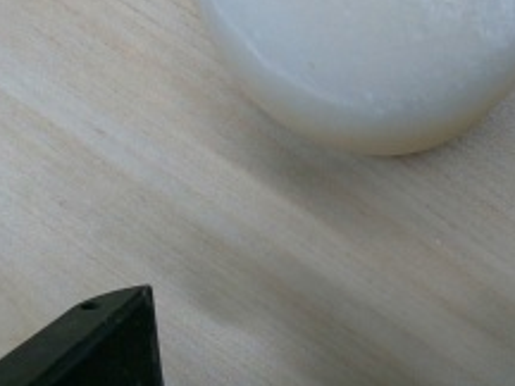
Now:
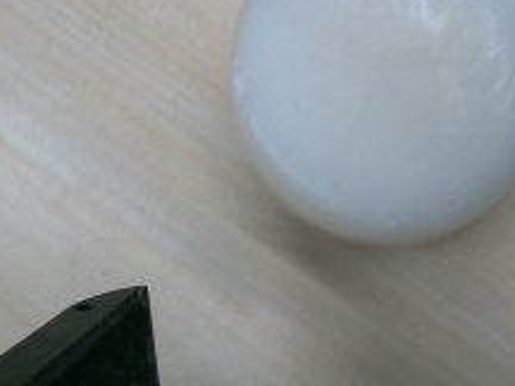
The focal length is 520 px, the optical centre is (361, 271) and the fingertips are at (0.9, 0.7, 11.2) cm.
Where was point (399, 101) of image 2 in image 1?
out of view
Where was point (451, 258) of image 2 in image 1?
[452, 178]
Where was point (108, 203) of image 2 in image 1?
[62, 124]
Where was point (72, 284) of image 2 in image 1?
[27, 217]
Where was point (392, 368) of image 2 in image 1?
[389, 306]
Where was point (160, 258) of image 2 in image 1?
[125, 185]
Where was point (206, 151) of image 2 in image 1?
[170, 59]
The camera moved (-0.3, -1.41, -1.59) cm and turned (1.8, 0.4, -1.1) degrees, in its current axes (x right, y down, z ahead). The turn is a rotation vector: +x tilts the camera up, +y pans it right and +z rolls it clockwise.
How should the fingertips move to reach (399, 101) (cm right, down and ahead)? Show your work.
Same point in image 1: out of view, so can't triangulate
Depth ~ 10.5 cm
Right of the camera = (x - centre x) * depth / focal length = (399 - 361) * 10.5 / 520 = 0.8 cm
Down from the camera = (y - centre y) * depth / focal length = (101 - 271) * 10.5 / 520 = -3.4 cm
Offset = (right, down, depth) - fingertips = (0.8, -3.4, 10.5) - (0.9, 0.7, 11.2) = (-0.1, -4.1, -0.7) cm
Would closing now pinch that exact spot? no
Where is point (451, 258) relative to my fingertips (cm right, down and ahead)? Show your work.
Same point in image 1: (452, 178)
Lens distortion: small
Without the rotation = (452, 178) rotated by (-1.8, -0.4, 1.1) degrees = (449, 197)
Disparity in y = 197 - 258 = -61 px
Pixels from centre = 197 - 271 = -74 px
Depth = (focal length * move down - pixels from centre * move ahead) / disparity = (520 * (-1.41) - (-74) * (-1.59)) / (-61) = (-733.2 - 117.66) / (-61) = -850.86 / (-61) = 13.9 cm
Right of the camera = (x - centre x) * depth / focal length = (451 - 361) * 13.9 / 520 = 2.4 cm
Down from the camera = (y - centre y) * depth / focal length = (258 - 271) * 13.9 / 520 = -0.3 cm
Offset = (right, down, depth) - fingertips = (2.4, -0.3, 13.9) - (0.9, 0.7, 11.2) = (1.5, -1.0, 2.7) cm
Would closing now pinch that exact spot? no
